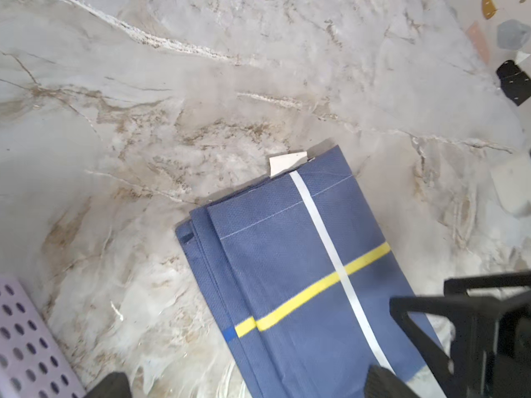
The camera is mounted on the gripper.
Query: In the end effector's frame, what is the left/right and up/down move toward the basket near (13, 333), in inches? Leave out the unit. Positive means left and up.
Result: 6.1, -2.2
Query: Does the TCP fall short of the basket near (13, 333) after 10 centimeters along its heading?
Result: No.
